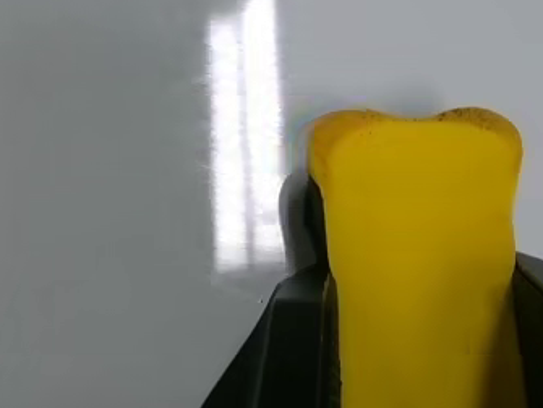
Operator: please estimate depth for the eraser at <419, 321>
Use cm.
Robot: 8.7
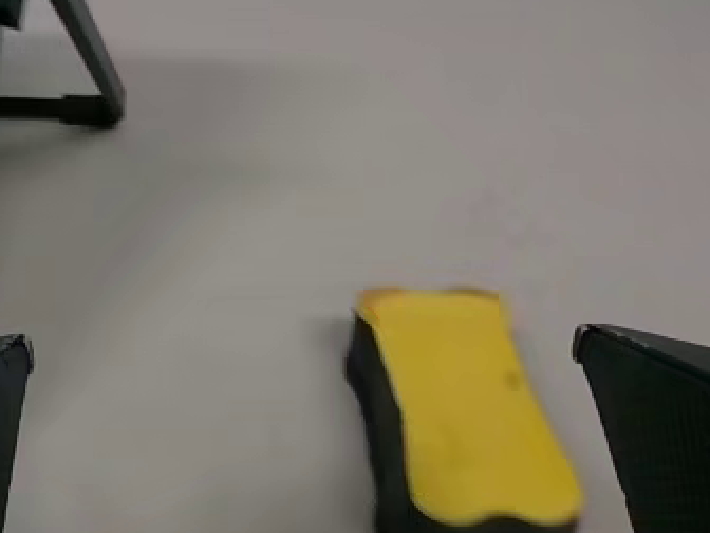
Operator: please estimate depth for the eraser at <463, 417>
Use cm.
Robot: 19.0
